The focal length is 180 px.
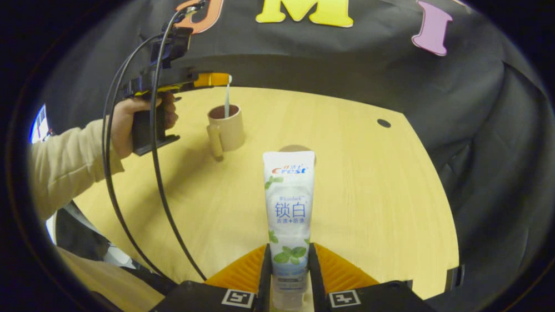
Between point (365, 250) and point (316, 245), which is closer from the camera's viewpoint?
point (316, 245)

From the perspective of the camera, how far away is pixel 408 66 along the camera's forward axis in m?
0.429

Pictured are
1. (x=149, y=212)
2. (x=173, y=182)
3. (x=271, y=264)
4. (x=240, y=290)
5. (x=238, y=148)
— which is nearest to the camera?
(x=240, y=290)

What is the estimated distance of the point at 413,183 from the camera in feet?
1.138

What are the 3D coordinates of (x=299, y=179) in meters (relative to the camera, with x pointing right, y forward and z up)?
(0.014, 0.112, -0.017)

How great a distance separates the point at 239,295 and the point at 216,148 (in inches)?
14.12

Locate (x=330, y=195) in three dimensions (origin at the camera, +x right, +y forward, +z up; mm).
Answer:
(105, 334, -89)

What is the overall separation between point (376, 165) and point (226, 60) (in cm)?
71.8

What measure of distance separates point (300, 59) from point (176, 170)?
22.71 inches

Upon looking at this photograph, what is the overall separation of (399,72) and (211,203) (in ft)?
2.411

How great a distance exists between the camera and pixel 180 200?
32.4 cm

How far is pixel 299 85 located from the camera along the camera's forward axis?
2.123 feet

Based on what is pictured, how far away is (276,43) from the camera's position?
546mm

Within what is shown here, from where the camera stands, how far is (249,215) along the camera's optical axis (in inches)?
12.01

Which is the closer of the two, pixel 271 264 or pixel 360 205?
pixel 271 264

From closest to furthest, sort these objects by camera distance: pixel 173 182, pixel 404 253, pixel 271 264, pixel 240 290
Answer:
pixel 240 290
pixel 271 264
pixel 404 253
pixel 173 182

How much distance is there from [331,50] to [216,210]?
64.6 centimetres

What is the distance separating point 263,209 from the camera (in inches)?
12.39

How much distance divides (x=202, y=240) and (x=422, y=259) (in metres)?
0.430

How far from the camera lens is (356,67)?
1.702ft

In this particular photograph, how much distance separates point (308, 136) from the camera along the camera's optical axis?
1.531 feet

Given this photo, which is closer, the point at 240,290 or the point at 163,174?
the point at 240,290

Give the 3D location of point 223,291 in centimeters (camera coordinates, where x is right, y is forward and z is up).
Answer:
(-2.9, 6.0, -7.4)
